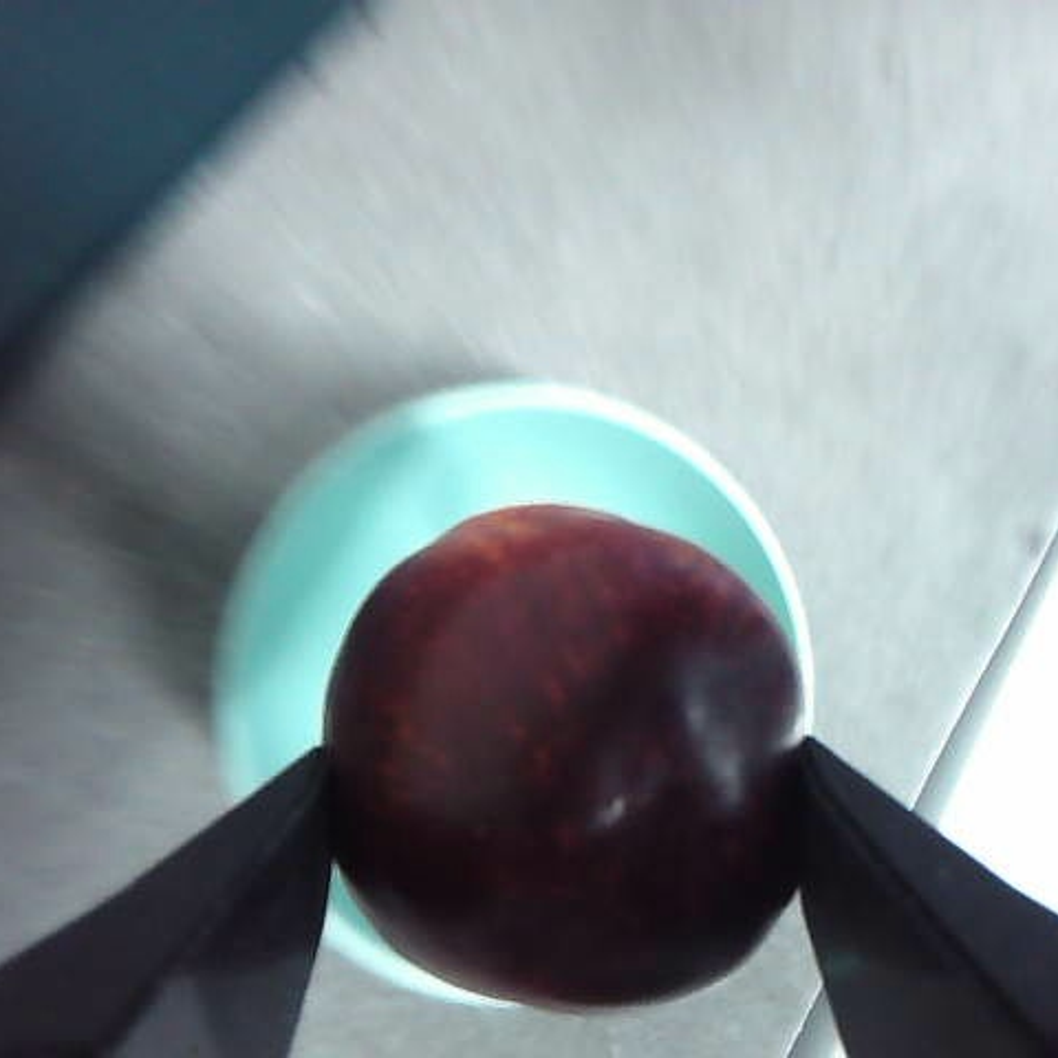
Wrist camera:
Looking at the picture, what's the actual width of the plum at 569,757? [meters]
Approximately 0.050 m

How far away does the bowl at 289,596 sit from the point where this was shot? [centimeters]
Approximately 20.8 cm

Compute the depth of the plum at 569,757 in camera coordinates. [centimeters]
Approximately 9.7 cm

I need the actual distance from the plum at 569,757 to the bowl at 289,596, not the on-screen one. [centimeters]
Approximately 12.6 cm

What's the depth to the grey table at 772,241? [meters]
Approximately 0.300 m

